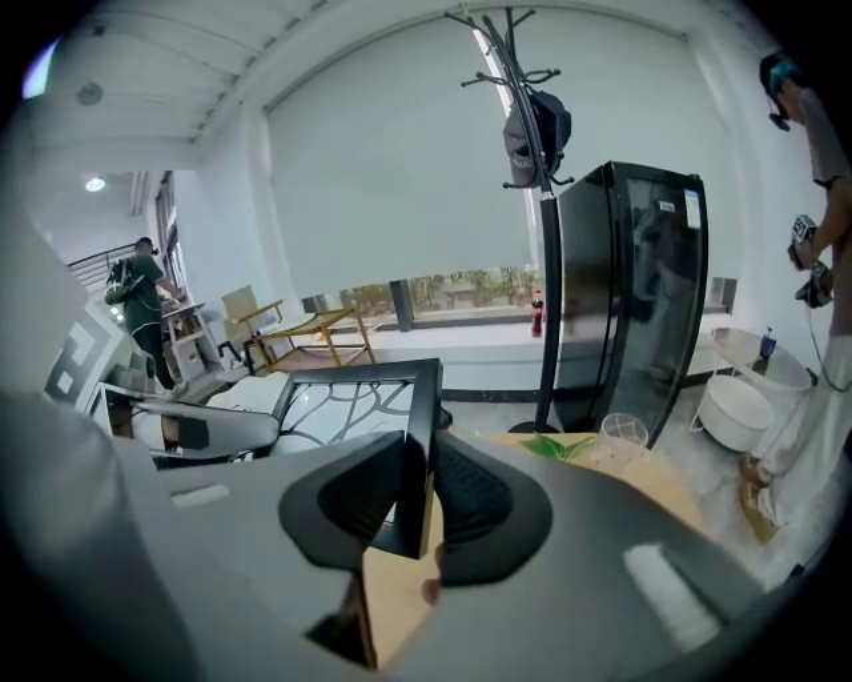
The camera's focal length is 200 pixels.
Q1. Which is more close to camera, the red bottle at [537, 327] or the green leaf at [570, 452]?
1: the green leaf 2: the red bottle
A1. 1

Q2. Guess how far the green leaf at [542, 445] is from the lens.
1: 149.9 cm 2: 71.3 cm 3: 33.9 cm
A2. 3

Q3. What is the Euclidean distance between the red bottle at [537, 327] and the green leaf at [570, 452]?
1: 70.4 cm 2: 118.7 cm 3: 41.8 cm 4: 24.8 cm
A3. 1

